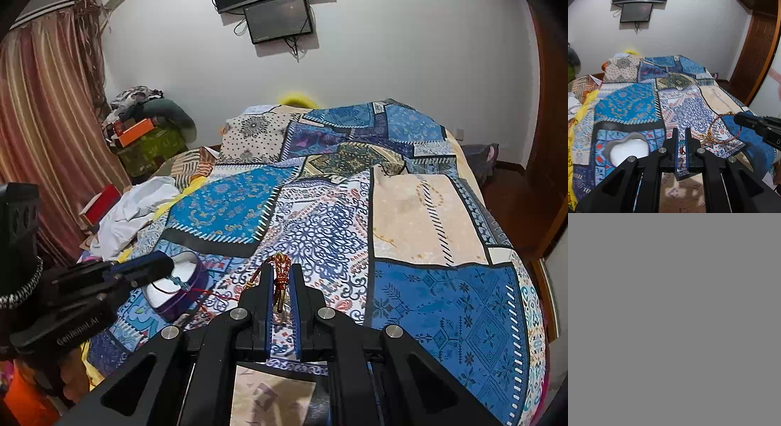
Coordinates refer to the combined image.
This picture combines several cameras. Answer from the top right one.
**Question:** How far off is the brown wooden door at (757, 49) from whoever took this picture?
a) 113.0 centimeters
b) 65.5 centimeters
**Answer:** a

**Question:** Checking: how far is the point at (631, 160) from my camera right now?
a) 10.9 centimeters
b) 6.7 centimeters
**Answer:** b

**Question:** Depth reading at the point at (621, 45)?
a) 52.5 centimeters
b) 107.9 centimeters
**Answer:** b

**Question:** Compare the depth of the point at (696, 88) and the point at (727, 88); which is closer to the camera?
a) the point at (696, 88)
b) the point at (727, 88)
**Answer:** a

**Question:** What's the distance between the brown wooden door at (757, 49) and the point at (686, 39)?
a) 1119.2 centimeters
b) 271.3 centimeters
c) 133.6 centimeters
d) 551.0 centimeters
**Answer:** c

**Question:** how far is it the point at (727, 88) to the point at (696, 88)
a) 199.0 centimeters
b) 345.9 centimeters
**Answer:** a

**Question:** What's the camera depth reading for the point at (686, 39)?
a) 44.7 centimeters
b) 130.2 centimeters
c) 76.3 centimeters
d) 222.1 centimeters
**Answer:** b

